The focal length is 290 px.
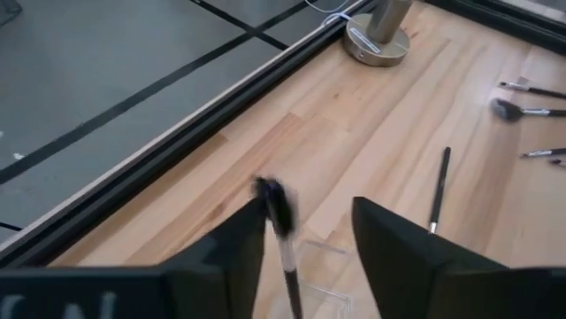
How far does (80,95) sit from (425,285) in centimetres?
180.6

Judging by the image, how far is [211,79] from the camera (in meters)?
1.63

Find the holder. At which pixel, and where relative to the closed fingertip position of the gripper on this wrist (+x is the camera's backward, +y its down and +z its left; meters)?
(326,267), offset (-0.122, 0.066, -0.023)

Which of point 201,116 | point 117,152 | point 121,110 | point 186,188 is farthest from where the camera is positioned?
point 121,110

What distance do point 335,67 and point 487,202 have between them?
0.24 m

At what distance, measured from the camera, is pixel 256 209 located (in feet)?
0.30

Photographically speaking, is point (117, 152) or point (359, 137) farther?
point (117, 152)

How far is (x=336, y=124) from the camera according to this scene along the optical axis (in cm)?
32.7

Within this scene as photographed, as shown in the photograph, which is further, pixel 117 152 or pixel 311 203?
pixel 117 152

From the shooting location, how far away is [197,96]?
1.55 metres

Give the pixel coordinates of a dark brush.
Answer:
(283, 232)

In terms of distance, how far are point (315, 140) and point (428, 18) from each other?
369mm

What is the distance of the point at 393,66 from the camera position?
40.4 cm

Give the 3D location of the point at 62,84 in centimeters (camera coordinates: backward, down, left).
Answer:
(-148.7, -40.6, 116.4)

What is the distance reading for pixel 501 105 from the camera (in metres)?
0.38

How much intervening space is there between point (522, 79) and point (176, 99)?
4.772 ft

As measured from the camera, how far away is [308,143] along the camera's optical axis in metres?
0.31

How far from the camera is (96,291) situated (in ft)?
0.11

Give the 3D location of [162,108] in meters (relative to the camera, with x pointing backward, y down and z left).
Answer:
(-1.475, -0.276, 0.635)
